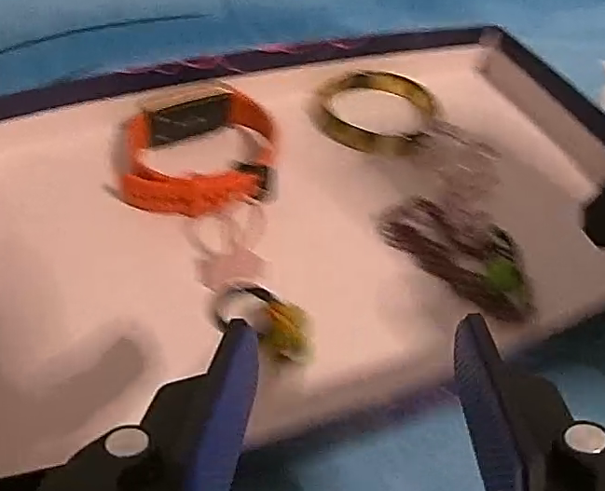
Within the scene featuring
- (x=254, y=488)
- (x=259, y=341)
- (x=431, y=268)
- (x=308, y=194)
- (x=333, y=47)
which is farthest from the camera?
(x=333, y=47)

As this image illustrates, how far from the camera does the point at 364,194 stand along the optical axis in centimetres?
24.6

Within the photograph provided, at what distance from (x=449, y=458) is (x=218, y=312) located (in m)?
0.092

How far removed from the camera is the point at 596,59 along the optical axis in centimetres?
35.3

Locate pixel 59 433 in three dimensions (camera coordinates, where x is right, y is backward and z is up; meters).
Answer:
(-0.077, -0.164, -0.061)

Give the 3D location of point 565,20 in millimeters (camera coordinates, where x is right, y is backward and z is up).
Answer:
(217, -413, 184)

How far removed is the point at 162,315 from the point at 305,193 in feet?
0.274

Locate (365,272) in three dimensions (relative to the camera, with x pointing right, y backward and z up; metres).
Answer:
(0.024, -0.217, -0.010)

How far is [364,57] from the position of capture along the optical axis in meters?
0.293

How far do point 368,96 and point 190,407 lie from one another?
0.774 feet

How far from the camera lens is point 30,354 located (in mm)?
182

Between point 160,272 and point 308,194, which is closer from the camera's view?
point 160,272

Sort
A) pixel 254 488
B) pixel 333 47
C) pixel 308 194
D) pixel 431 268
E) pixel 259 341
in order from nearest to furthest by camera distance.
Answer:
pixel 254 488 → pixel 259 341 → pixel 431 268 → pixel 308 194 → pixel 333 47

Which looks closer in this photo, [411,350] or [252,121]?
[411,350]

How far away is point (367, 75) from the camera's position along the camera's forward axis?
0.296 metres

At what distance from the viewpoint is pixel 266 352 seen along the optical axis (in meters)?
0.190

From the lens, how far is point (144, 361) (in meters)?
0.185

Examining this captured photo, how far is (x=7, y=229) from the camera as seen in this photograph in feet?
0.715

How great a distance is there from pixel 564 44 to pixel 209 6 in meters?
0.249

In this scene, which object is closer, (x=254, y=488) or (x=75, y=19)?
(x=254, y=488)

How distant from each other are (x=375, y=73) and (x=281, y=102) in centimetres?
5.5

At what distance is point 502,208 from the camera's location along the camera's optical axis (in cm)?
24.5

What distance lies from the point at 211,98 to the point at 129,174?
57 mm
